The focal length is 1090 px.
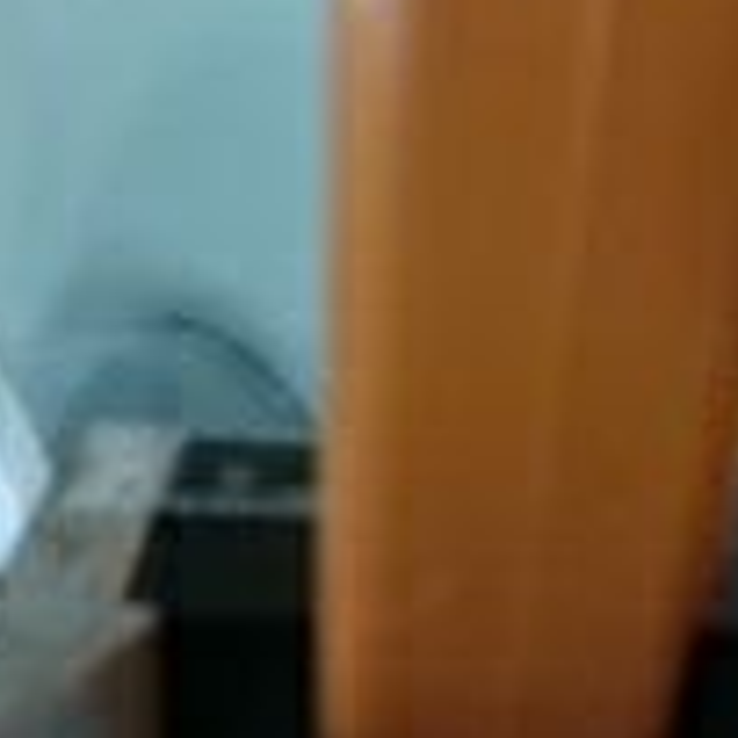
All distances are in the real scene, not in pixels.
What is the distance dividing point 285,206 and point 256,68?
3.8 cm

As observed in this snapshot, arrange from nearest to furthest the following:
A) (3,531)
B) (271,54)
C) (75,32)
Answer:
(3,531)
(271,54)
(75,32)

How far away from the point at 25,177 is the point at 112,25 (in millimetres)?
88

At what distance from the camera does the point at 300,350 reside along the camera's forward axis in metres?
0.30

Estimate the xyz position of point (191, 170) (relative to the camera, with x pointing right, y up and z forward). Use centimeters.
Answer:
(-5.3, 5.9, 33.0)

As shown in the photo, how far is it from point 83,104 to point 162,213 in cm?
6.1

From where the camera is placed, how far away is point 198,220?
1.083 feet

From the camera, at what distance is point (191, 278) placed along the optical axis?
33.6 cm

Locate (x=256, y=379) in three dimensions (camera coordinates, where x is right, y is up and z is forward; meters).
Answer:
(-0.031, -0.003, 0.309)

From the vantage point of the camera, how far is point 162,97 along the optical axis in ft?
1.11

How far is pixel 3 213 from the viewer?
1.447 ft

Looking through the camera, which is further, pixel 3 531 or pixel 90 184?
pixel 90 184

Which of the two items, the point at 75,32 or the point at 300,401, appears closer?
the point at 300,401

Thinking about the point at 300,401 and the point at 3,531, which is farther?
the point at 300,401

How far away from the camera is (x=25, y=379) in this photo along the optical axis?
32.4 centimetres

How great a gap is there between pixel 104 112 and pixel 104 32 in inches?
0.97

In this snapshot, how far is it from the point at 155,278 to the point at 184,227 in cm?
2.4

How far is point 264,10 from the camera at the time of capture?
295 mm

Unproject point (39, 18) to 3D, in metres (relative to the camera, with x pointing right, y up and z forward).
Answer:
(-0.114, 0.123, 0.394)

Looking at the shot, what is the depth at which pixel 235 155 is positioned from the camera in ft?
1.02

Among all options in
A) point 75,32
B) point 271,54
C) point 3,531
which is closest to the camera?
point 3,531

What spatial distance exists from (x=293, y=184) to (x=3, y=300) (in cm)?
20.4

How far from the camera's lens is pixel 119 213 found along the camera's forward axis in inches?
14.45
